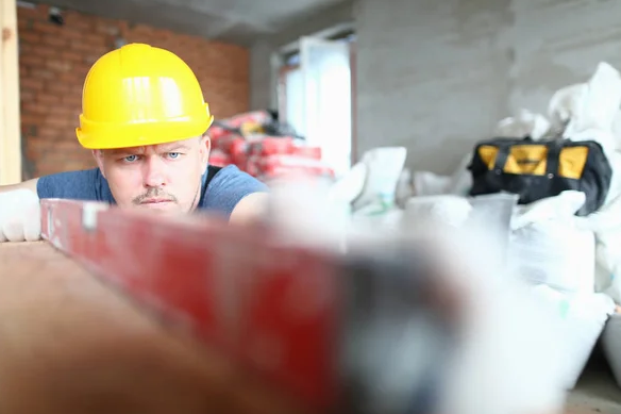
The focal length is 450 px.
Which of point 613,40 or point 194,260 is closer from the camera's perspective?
point 194,260

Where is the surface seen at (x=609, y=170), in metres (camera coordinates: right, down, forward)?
(1.28, -0.15, 1.92)

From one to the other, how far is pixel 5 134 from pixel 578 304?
7.44 feet

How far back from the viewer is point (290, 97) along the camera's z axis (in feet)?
18.5

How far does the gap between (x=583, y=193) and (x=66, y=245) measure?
6.31ft

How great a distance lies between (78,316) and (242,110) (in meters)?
6.11

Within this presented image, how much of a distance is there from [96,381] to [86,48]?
5608 mm

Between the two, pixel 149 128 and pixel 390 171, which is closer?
pixel 149 128

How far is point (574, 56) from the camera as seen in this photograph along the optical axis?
294cm

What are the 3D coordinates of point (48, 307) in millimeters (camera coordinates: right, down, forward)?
(-185, 71, 316)

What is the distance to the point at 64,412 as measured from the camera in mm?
202

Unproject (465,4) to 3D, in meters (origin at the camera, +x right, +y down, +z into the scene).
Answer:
(1.25, -1.64, 3.62)

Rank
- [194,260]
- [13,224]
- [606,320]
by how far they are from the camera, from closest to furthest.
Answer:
[194,260], [13,224], [606,320]

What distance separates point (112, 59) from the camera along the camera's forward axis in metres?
0.91

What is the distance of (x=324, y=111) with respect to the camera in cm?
520

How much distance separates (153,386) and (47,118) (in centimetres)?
537

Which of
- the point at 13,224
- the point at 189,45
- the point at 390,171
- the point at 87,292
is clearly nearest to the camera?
the point at 87,292

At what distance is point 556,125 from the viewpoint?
2312mm

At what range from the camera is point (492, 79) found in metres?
3.45

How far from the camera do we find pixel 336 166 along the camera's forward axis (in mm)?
4983

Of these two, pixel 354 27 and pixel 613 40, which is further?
pixel 354 27

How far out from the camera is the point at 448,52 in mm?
3763

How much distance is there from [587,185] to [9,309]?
212 cm
